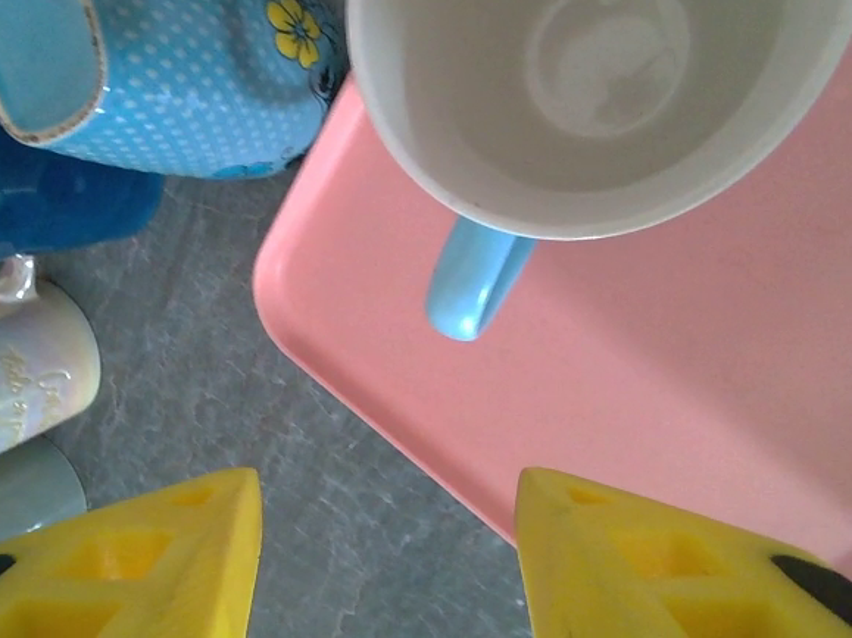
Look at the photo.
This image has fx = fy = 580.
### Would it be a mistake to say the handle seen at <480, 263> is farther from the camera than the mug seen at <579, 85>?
Yes

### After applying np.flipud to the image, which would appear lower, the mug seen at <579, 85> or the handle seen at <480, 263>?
The mug

